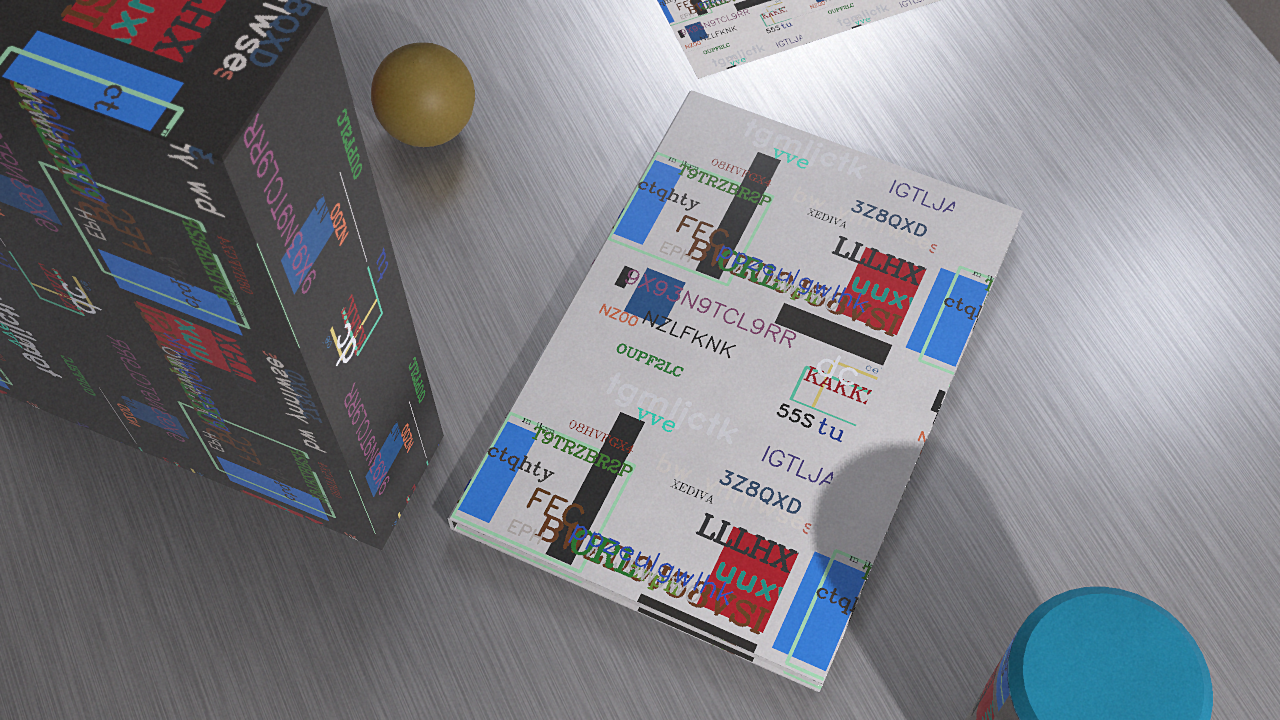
Jaw opening for the ball, in cm? A rough figure will do.
Answer: 5 cm
Please report the distance between the lens and the ball. Use cm. A rough figure will do.
Answer: 74 cm
How wide is the book, so I know how far to open the claw, in cm? A rough figure will do.
Answer: 17 cm
What is the true 3D distance from the ball seen at [422, 94] to the book seen at [742, 386], in cm? A rough figure will do.
Answer: 20 cm
